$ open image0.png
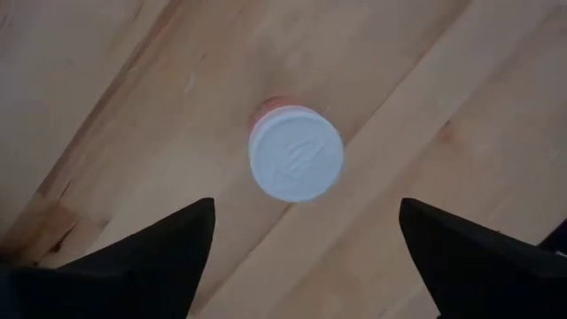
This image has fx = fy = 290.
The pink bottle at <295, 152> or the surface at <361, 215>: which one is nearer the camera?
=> the pink bottle at <295, 152>
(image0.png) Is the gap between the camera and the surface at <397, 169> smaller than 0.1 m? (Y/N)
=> N
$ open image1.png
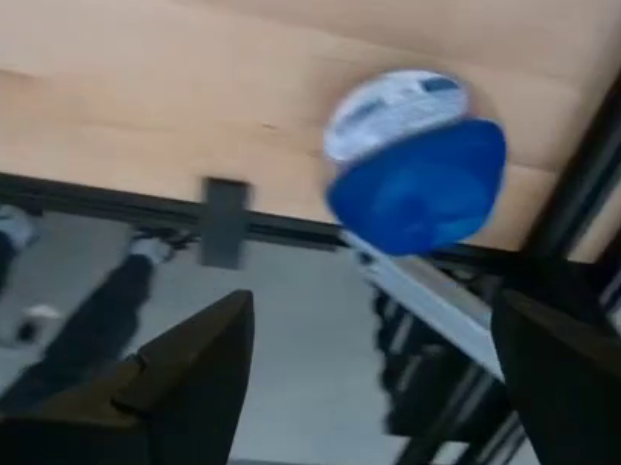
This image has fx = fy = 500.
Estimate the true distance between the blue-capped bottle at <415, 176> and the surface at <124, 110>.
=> 0.150 m
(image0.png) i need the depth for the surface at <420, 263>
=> 0.094 m
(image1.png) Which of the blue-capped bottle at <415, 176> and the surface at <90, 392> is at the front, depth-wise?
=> the surface at <90, 392>
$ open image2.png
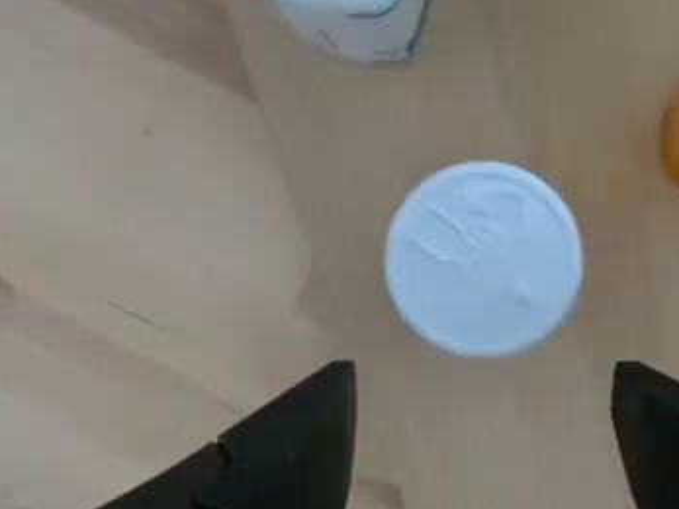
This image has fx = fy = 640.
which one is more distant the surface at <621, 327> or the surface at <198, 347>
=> the surface at <198, 347>
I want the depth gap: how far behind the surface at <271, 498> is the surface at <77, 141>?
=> 0.202 m
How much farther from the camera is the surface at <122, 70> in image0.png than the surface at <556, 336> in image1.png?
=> 0.089 m
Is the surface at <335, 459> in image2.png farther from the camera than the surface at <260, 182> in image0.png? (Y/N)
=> N
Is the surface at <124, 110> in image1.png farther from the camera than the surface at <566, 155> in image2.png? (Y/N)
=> Y
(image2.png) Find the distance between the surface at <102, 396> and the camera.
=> 0.274 m
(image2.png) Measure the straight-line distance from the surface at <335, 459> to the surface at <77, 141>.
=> 0.218 m
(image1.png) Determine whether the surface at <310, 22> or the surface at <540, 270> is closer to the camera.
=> the surface at <310, 22>
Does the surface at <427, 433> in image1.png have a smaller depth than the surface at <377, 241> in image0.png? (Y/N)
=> N
